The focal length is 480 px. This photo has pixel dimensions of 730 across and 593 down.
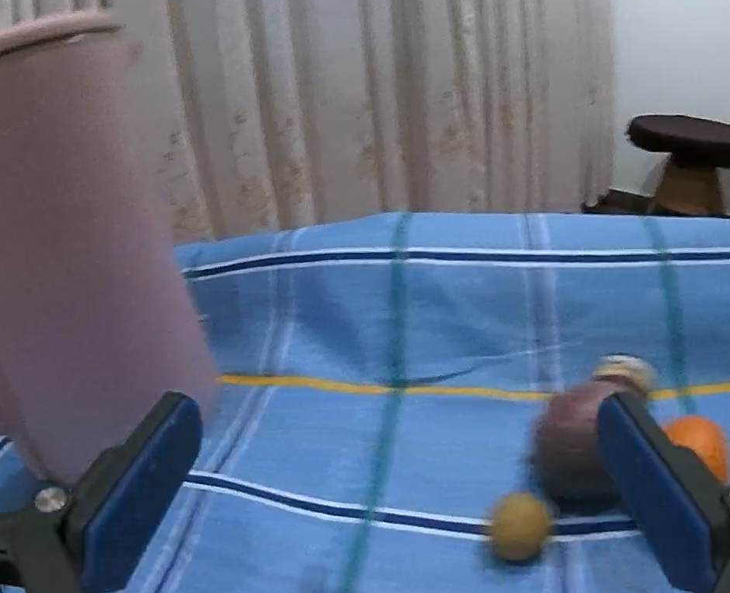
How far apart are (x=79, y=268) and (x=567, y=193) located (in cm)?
209.0

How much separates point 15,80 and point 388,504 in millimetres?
225

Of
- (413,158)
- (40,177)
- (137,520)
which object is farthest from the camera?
(413,158)

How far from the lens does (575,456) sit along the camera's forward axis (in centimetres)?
15.6

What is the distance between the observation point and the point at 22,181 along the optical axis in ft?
0.476

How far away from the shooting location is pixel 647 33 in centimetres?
177.8

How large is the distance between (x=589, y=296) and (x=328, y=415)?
153 millimetres

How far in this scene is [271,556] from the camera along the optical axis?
0.551ft

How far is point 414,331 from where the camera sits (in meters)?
0.258

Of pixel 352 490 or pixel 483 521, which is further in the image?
pixel 352 490

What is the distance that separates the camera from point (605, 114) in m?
2.004

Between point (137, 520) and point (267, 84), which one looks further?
point (267, 84)

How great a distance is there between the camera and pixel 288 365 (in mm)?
273

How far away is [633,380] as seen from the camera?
7.38 inches

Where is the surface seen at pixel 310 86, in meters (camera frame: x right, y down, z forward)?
(-0.130, -0.473, 1.004)

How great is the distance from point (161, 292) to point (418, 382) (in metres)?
0.138

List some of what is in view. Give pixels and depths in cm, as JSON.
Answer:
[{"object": "tall pink jug", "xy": [29, 241], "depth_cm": 15.4}, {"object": "blue checked cloth", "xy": [379, 492], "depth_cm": 19.4}, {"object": "purple fruit", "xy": [570, 449], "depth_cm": 15.8}, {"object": "small tan round fruit", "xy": [519, 525], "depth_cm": 15.1}]

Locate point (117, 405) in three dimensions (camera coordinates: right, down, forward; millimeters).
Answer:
(-116, 52, 197)
